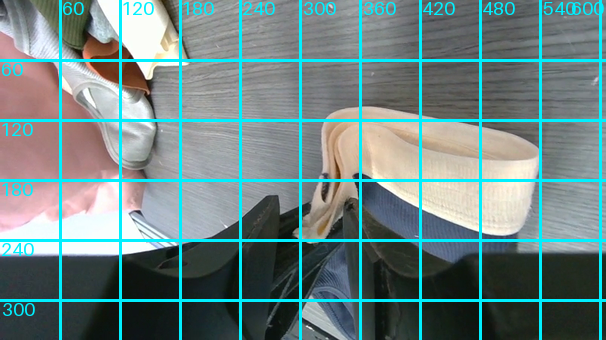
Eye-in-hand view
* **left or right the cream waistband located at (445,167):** Right
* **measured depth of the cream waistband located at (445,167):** 12.5 centimetres
